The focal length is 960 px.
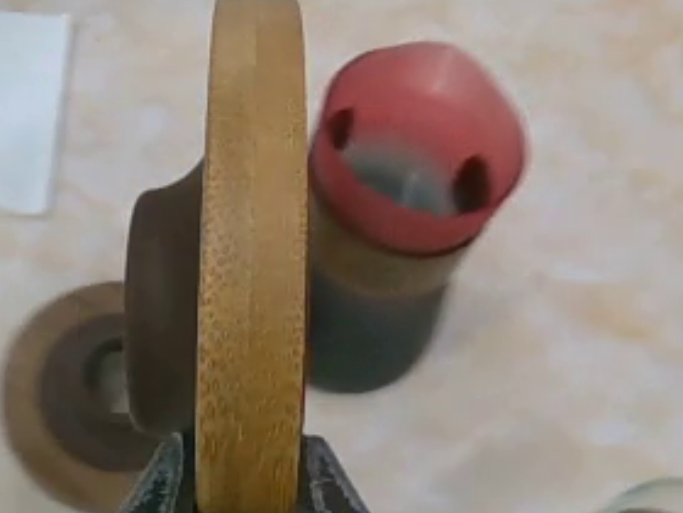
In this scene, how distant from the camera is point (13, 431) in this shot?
36.0 centimetres

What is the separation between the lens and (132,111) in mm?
465

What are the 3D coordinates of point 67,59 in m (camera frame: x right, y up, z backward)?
(-0.136, 0.096, -0.471)

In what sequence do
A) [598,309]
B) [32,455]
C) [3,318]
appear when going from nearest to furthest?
[32,455] < [3,318] < [598,309]

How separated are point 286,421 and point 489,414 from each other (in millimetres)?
331

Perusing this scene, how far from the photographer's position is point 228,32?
0.410 ft

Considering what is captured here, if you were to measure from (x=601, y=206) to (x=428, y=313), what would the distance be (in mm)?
158

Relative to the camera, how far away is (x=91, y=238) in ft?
1.392

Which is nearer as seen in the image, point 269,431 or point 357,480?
point 269,431

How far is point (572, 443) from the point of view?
430 mm

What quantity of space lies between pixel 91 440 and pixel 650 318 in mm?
275

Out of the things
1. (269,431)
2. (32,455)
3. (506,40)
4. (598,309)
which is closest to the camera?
(269,431)

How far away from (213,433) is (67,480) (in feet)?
0.890

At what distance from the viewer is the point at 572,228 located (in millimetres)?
493

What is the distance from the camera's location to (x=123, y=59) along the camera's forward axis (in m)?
0.479

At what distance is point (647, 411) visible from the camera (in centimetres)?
44.8

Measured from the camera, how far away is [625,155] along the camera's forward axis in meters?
0.527

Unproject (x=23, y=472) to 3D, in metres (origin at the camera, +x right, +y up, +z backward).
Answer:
(-0.126, -0.085, -0.364)

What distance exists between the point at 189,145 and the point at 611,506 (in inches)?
10.04

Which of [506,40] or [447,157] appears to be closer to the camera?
[447,157]

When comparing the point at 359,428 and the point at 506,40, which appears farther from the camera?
the point at 506,40

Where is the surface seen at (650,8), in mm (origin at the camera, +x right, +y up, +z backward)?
(182, 145, -592)

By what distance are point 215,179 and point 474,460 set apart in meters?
0.326
